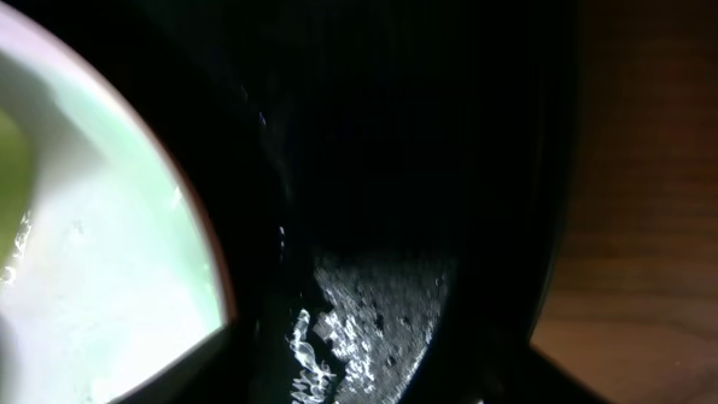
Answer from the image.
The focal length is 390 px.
[request] Determine the distance from the point at x=87, y=258 to the tray @ x=387, y=144. In inches, please. Reply in plain English.
[reply] The straight-line distance between the point at x=87, y=258 and the tray @ x=387, y=144 is 3.7 in.
[request] Camera distance of the point at x=93, y=292? In inches, please. Reply in plain English.
[reply] The distance between the camera and the point at x=93, y=292 comes out to 4.6 in.
[request] What's the camera depth reading for the point at x=82, y=226? In inches, please. Reply in plain English.
[reply] In this image, the depth of the point at x=82, y=226 is roughly 4.5 in.
